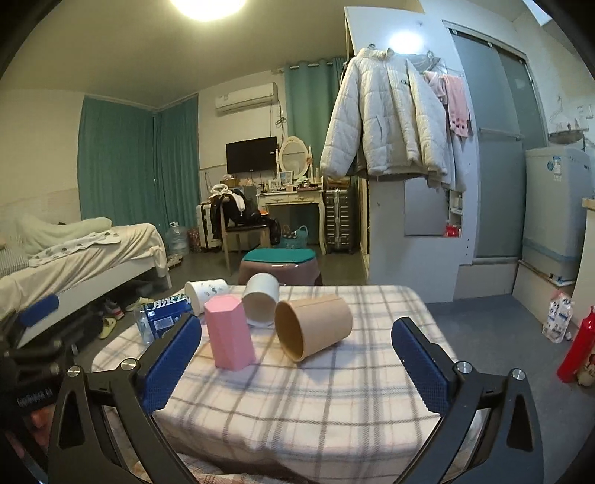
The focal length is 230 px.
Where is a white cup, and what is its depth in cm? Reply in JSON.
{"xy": [261, 293], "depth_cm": 37.8}
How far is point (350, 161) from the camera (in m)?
1.020
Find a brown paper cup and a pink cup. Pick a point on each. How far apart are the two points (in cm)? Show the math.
Brown paper cup: pixel (306, 325), depth ≈ 27.3 cm
Pink cup: pixel (232, 347), depth ≈ 27.4 cm
Offset across the image ≈ 10.3 cm
Depth offset = 27.4 - 27.3 = 0.1 cm
Total distance = √(offset across the image² + depth offset²) = √(10.3² + 0.1²) = 10.3 cm
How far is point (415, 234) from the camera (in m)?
1.234
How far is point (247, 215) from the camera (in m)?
1.982
